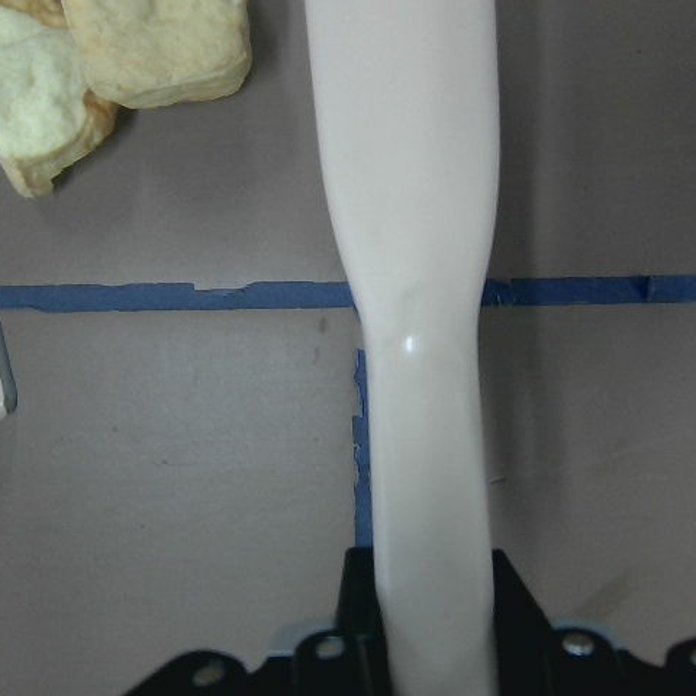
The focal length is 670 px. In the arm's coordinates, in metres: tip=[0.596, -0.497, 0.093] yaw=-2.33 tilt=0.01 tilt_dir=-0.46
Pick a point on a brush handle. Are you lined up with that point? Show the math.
Brush handle: at (405, 71)
Going straight down, the gripper lands at: (426, 590)
Error right in the picture ≈ -0.003 m
Error up in the picture ≈ 0.113 m
Picture right, in the arm's axes = (cos(yaw), sin(yaw)) = (cos(-2.33), sin(-2.33)) = (-0.688, -0.725)
Picture up, in the arm's axes = (-sin(yaw), cos(yaw)) = (0.725, -0.688)
Move = error right × picture right + error up × picture up = -0.003 × (-0.688, -0.725) + 0.113 × (0.725, -0.688) = (0.084, -0.076) m
New position = tip + move = (0.596, -0.497) + (0.084, -0.076) = (0.680, -0.573) m
Length of the move = √(0.084² + (-0.076)²) = 0.113 m
Lined up (within 0.02 m)? 0.113 ≥ 0.02, so no
